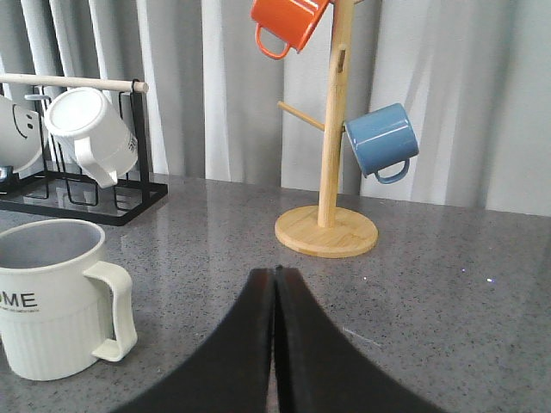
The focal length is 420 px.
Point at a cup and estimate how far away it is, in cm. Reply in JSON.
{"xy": [54, 297], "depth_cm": 29.3}
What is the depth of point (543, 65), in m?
0.56
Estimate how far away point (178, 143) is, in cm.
76.5
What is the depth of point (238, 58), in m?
0.66
